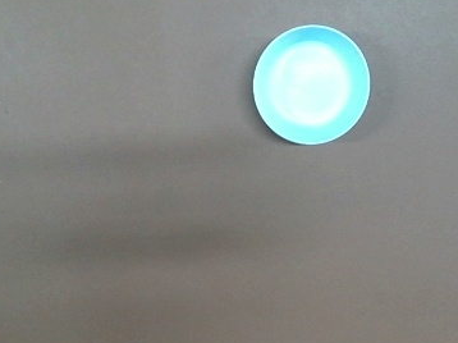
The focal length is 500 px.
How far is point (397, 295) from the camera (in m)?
0.607
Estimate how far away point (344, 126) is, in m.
0.539
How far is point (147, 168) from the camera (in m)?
0.581
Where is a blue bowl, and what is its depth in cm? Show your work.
Pixel: (312, 82)
Endpoints: (311, 26), (311, 143)
Apparent size = 143 - 26 = 117 px
Actual size ≈ 12.4 cm
Distance = focal length × actual size / apparent size = 500 × 12.4 / 117 = 53.0 cm
